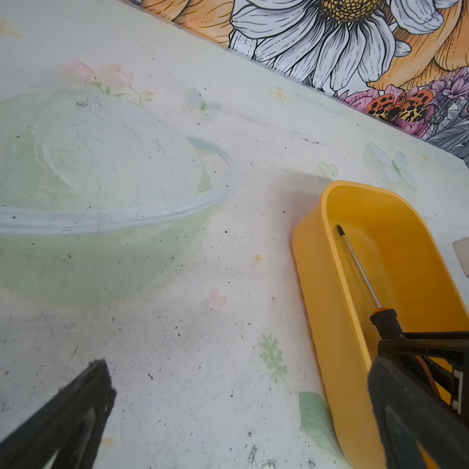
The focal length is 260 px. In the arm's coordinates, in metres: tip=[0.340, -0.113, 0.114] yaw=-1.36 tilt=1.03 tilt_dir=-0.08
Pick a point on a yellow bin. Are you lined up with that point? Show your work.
Yellow bin: at (387, 231)
Going straight down, the gripper lands at: (176, 379)
Error right in the picture: about 0.236 m
Error up in the picture: about 0.148 m
Picture right, in the arm's axes = (cos(yaw), sin(yaw)) = (cos(-1.36), sin(-1.36)) = (0.209, -0.978)
Picture up, in the arm's axes = (-sin(yaw), cos(yaw)) = (0.978, 0.209)
Move = error right * picture right + error up * picture up = 0.236 * (0.209, -0.978) + 0.148 * (0.978, 0.209) = (0.194, -0.200) m
Goal = tip + move = (0.340, -0.113) + (0.194, -0.200) = (0.534, -0.313) m
Distance to move = sqrt(0.194^2 + (-0.200)^2) = 0.279 m
Lined up (within 0.02 m)? 0.279 >= 0.02, so no
